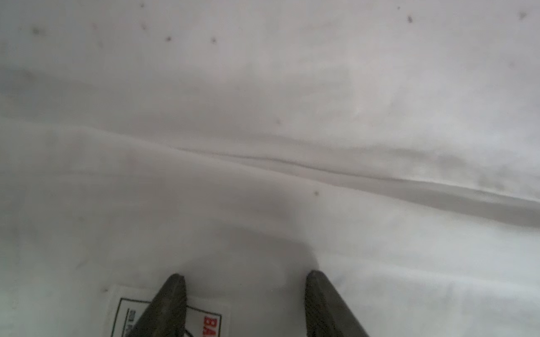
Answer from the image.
[request] Let me know the depth of the spot at pixel (51, 12). Give it in inches. Number only.
[reply] 3.4
[request] Let me know the depth of the spot at pixel (411, 235). Give it in inches. Number only.
[reply] 4.2
[request] Let me know the depth of the spot at pixel (482, 282). Give it in inches. Number only.
[reply] 4.4
[request] Let me know the depth of the sewn label at (213, 329). Give it in inches. Number only.
[reply] 4.1
[request] Let me know the depth of the spot at pixel (125, 233). Give it in inches. Number only.
[reply] 3.8
[request] Let me know the depth of the spot at pixel (194, 121). Give it in inches. Number only.
[reply] 3.8
[request] What is the depth value of the spot at pixel (137, 2), in inches? Number only.
[reply] 3.5
